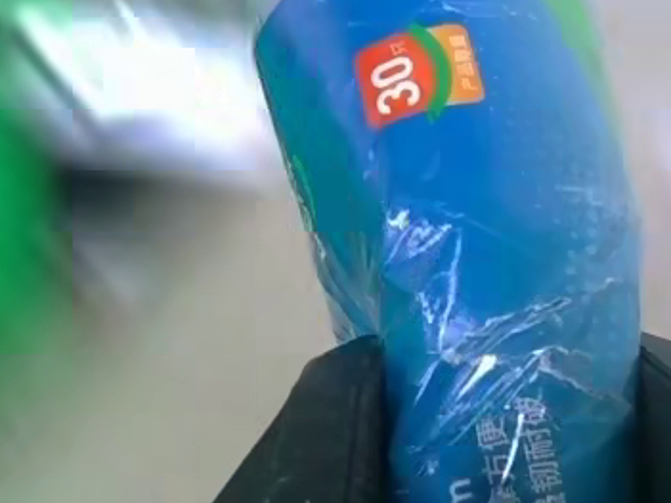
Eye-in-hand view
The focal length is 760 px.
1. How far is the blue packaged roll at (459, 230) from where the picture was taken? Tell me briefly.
Its depth is about 7.9 centimetres.
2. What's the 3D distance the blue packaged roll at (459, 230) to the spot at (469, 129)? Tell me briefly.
About 1.2 centimetres.
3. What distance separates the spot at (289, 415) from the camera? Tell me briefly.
Around 7.4 centimetres.
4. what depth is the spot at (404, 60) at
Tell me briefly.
Somewhere near 8.8 centimetres.
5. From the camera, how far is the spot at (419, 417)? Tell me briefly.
7.4 centimetres, roughly.
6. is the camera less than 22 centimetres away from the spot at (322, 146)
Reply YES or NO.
YES
